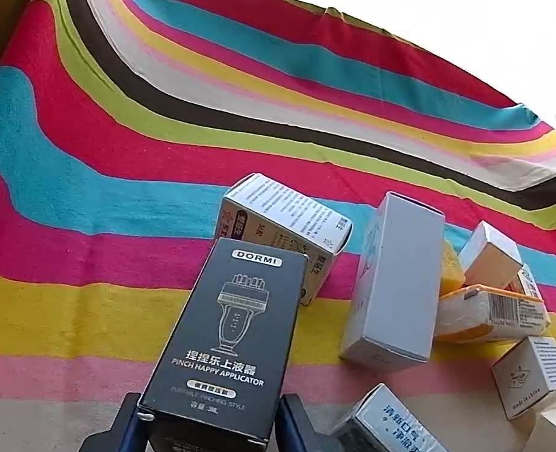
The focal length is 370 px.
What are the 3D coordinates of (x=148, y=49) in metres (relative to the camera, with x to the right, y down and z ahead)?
(-0.140, -0.217, 0.391)

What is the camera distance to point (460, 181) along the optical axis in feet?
1.562

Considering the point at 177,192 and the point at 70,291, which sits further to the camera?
the point at 177,192

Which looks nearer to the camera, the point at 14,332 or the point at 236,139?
the point at 14,332

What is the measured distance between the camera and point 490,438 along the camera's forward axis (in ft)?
0.566

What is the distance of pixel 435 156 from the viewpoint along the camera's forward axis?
1.715 ft

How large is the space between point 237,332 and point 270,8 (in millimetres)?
561

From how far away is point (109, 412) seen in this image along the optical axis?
12.7cm

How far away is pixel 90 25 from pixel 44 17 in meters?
0.093

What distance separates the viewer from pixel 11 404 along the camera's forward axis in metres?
0.113

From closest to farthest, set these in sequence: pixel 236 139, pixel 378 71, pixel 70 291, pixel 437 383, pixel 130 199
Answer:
pixel 70 291 < pixel 437 383 < pixel 130 199 < pixel 236 139 < pixel 378 71

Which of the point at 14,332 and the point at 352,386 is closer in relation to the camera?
the point at 14,332

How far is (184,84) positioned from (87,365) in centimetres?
34.5

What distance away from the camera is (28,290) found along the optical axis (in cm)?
15.8

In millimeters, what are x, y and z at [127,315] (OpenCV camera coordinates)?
(-74, 43, 169)

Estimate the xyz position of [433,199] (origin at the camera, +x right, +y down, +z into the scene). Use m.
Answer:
(0.171, -0.035, 0.387)

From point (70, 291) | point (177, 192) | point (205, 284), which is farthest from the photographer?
point (177, 192)

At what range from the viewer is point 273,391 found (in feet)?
0.326

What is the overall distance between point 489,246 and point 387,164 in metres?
0.186

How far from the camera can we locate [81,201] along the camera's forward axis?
219mm

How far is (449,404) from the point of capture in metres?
0.183

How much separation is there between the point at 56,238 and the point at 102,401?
10.7 cm

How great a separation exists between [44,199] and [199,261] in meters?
0.105
